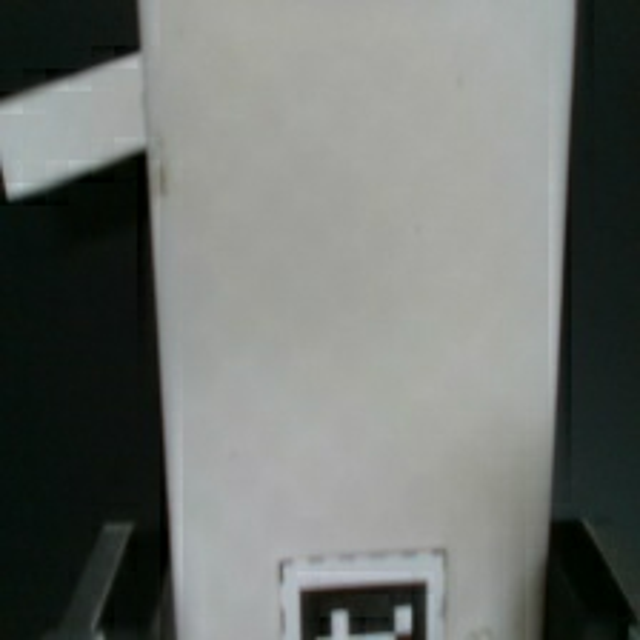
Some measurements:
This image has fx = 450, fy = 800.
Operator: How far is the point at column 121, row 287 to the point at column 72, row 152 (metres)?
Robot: 0.048 metres.
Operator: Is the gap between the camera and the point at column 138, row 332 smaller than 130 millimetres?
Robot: No.
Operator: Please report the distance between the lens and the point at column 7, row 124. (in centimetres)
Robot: 18.4 centimetres.
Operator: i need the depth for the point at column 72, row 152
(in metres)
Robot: 0.188 metres.
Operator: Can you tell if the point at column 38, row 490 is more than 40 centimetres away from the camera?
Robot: No.
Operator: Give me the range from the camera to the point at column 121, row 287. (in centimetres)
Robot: 22.6 centimetres.
